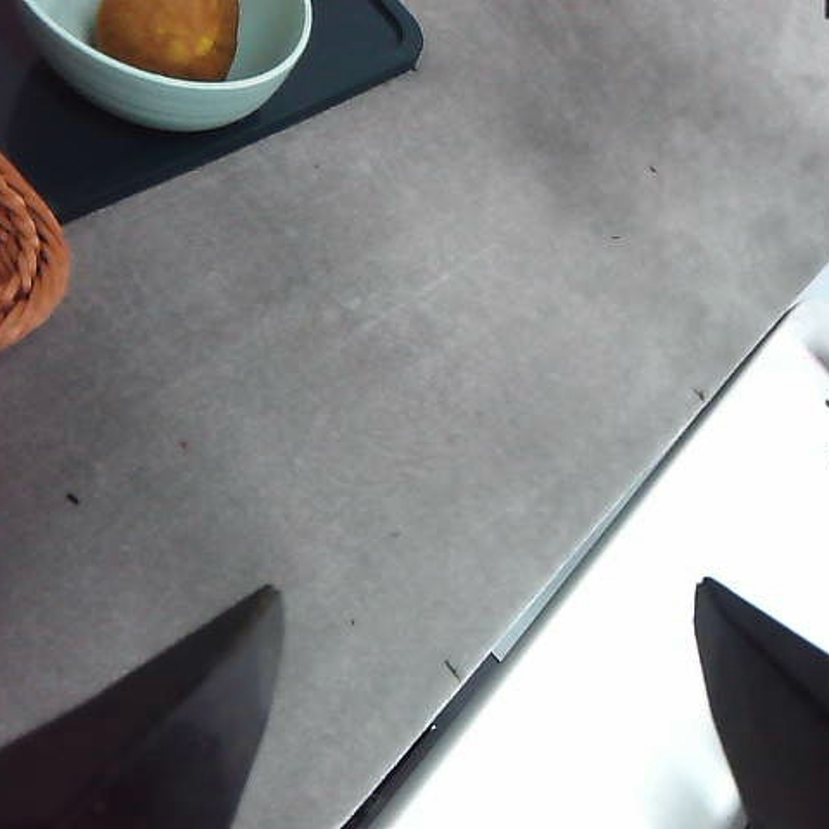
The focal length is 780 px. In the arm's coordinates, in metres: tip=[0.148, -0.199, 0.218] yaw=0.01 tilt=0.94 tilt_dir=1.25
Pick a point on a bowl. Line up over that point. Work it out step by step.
Bowl: pixel (273, 35)
Where the gripper would land: (275, 748)
Offset right in the picture: about -0.049 m
Offset up in the picture: about 0.297 m
Picture right, in the arm's axes = (cos(yaw), sin(yaw)) = (cos(0.01), sin(0.01)) = (1.000, 0.010)
Picture up, in the arm's axes = (-sin(yaw), cos(yaw)) = (-0.010, 1.000)
Move = offset right * picture right + offset up * picture up = -0.049 * (1.000, 0.010) + 0.297 * (-0.010, 1.000) = (-0.052, 0.297) m
Target = tip + move = (0.148, -0.199) + (-0.052, 0.297) = (0.096, 0.098) m
Length of the move = sqrt((-0.052)^2 + 0.297^2) = 0.302 m
Already lined up (within 0.02 m)? 0.302 >= 0.02, so no
